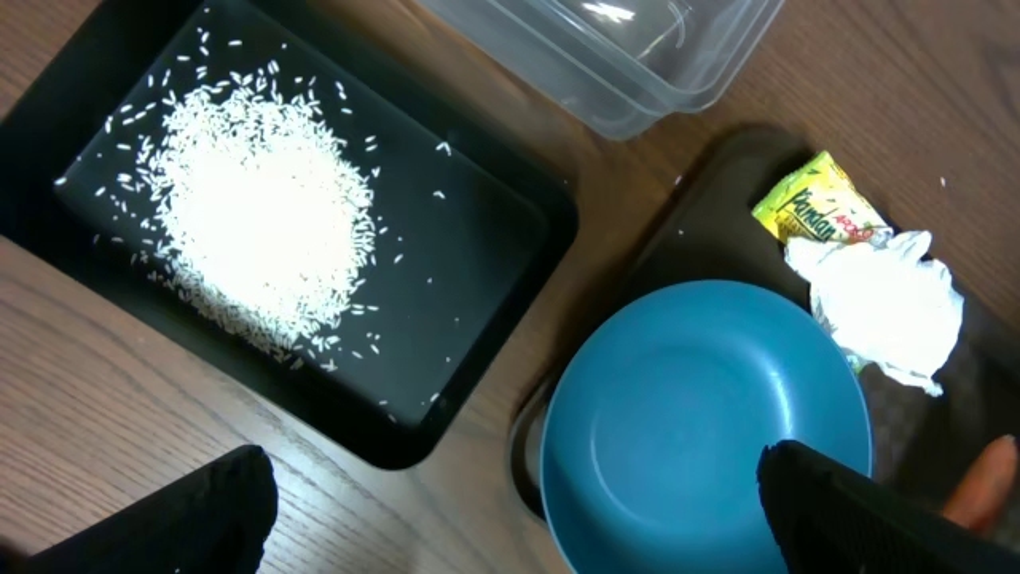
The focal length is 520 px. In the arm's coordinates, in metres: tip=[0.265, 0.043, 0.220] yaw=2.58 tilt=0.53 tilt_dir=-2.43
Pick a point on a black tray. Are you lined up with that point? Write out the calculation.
Black tray: at (483, 239)
Spot straight below the gripper: (450, 358)
Offset right in the picture ≈ 0.019 m
Offset up in the picture ≈ 0.075 m
Picture right, in the arm's axes = (cos(yaw), sin(yaw)) = (cos(2.58), sin(2.58)) = (-0.846, 0.533)
Picture up, in the arm's axes = (-sin(yaw), cos(yaw)) = (-0.533, -0.846)
Move = offset right * picture right + offset up * picture up = 0.019 * (-0.846, 0.533) + 0.075 * (-0.533, -0.846) = (-0.056, -0.053) m
Target = tip + move = (0.265, 0.043) + (-0.056, -0.053) = (0.209, -0.010) m
Distance to move = sqrt((-0.056)^2 + (-0.053)^2) = 0.077 m
Lined up (within 0.02 m)? 0.077 >= 0.02, so no
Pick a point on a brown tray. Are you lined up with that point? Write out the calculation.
Brown tray: at (710, 244)
Spot straight below the gripper: (450, 358)
Offset right in the picture ≈ 0.171 m
Offset up in the picture ≈ 0.076 m
Picture right, in the arm's axes = (cos(yaw), sin(yaw)) = (cos(2.58), sin(2.58)) = (-0.846, 0.533)
Picture up, in the arm's axes = (-sin(yaw), cos(yaw)) = (-0.533, -0.846)
Move = offset right * picture right + offset up * picture up = 0.171 * (-0.846, 0.533) + 0.076 * (-0.533, -0.846) = (-0.185, 0.027) m
Target = tip + move = (0.265, 0.043) + (-0.185, 0.027) = (0.080, 0.070) m
Distance to move = sqrt((-0.185)^2 + 0.027^2) = 0.187 m
Lined up (within 0.02 m)? 0.187 >= 0.02, so no
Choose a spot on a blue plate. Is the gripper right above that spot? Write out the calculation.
Blue plate: at (710, 375)
Spot straight below the gripper: (450, 358)
Offset right in the picture ≈ 0.170 m
Offset up in the picture ≈ -0.011 m
Picture right, in the arm's axes = (cos(yaw), sin(yaw)) = (cos(2.58), sin(2.58)) = (-0.846, 0.533)
Picture up, in the arm's axes = (-sin(yaw), cos(yaw)) = (-0.533, -0.846)
Move = offset right * picture right + offset up * picture up = 0.170 * (-0.846, 0.533) + (-0.011) * (-0.533, -0.846) = (-0.138, 0.100) m
Target = tip + move = (0.265, 0.043) + (-0.138, 0.100) = (0.127, 0.143) m
Distance to move = sqrt((-0.138)^2 + 0.100^2) = 0.170 m
Lined up (within 0.02 m)? 0.170 >= 0.02, so no
